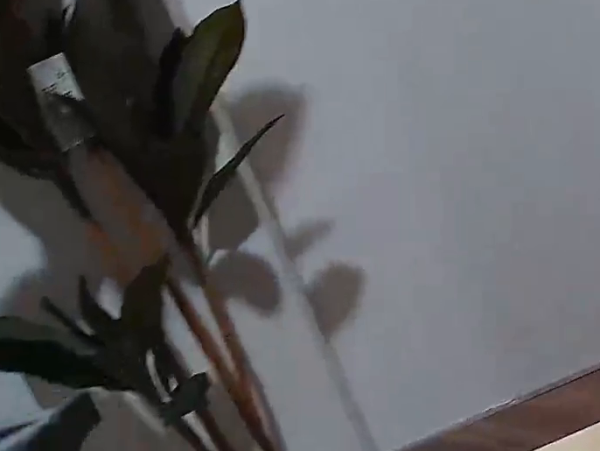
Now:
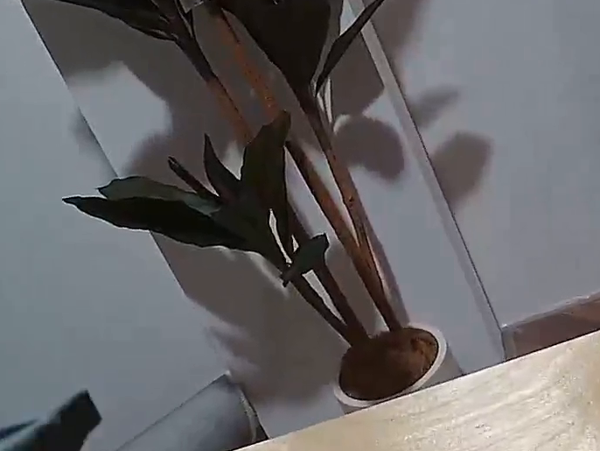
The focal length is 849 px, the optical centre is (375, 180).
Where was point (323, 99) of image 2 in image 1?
[200, 235]
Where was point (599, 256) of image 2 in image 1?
[474, 380]
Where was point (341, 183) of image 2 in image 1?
[219, 318]
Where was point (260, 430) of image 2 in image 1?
out of view
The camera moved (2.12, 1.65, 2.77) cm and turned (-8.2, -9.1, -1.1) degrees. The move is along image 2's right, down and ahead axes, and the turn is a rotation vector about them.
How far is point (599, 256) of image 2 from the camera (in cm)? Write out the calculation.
Match in image 1: (474, 380)
Lens distortion: small
Corrected for the turn = (474, 380) rotated by (8.2, 9.1, 1.1) degrees = (608, 262)
Disparity in x = 608 - 599 = 9 px, too small to triangulate
Estimated depth ≈ 175.4 cm
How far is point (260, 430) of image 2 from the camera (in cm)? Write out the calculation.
Match in image 1: out of view, so can't triangulate
Estimated depth ≈ 167.9 cm
